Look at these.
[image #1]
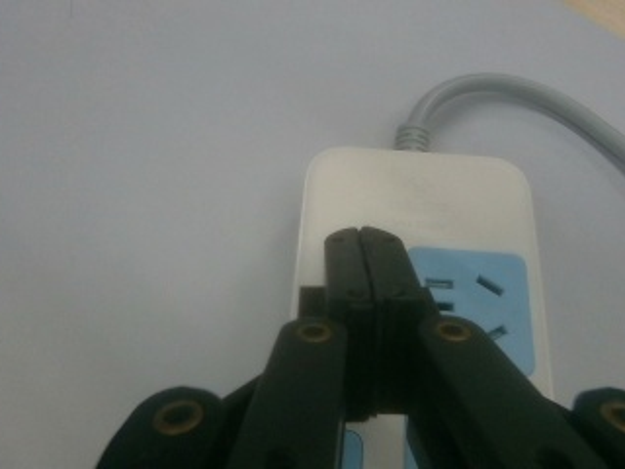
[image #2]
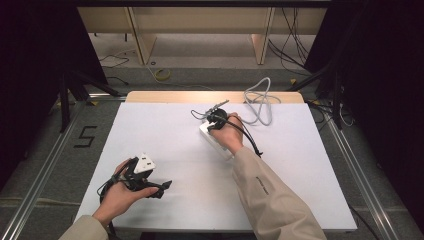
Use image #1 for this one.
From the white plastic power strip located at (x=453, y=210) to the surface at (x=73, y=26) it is 192 mm.
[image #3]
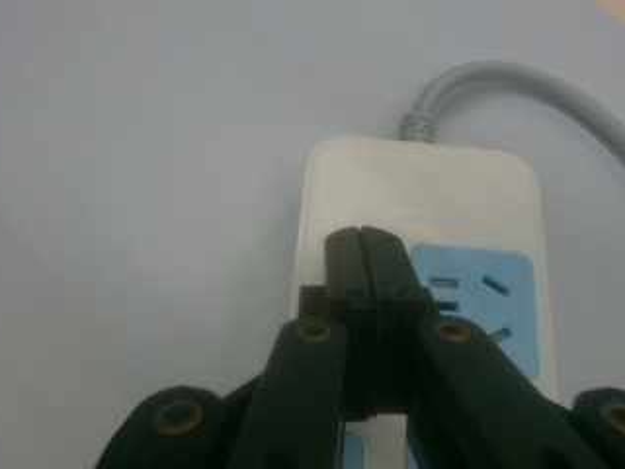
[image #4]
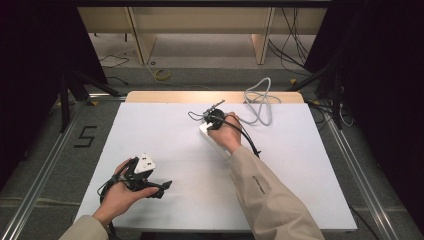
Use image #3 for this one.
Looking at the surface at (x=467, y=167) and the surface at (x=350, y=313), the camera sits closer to the surface at (x=350, y=313).
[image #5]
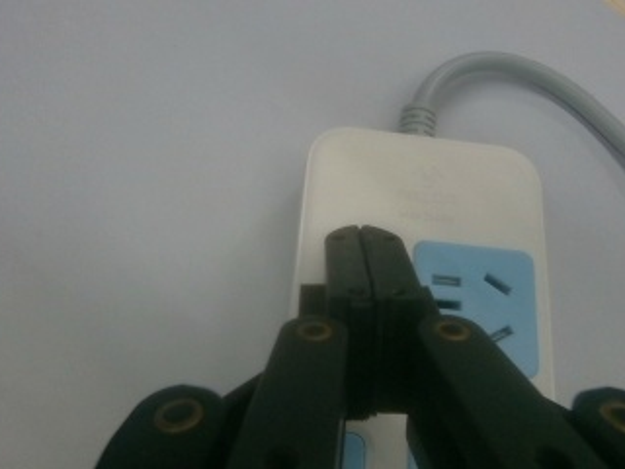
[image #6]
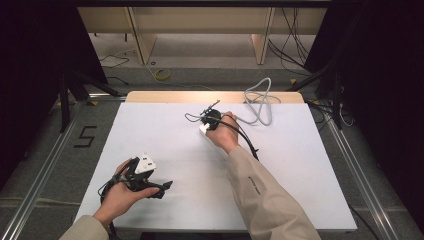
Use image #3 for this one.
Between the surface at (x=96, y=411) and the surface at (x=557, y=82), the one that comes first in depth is the surface at (x=96, y=411).
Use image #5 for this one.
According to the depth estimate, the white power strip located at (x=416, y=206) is 119 mm from the camera.
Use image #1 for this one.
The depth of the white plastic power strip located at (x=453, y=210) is 127 mm.
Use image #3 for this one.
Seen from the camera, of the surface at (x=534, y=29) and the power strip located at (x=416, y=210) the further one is the surface at (x=534, y=29).
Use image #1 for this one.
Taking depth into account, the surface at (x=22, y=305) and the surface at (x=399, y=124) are 157 mm apart.
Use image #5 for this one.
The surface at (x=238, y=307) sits 137 mm from the camera.
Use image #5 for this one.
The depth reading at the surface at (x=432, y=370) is 65 mm.
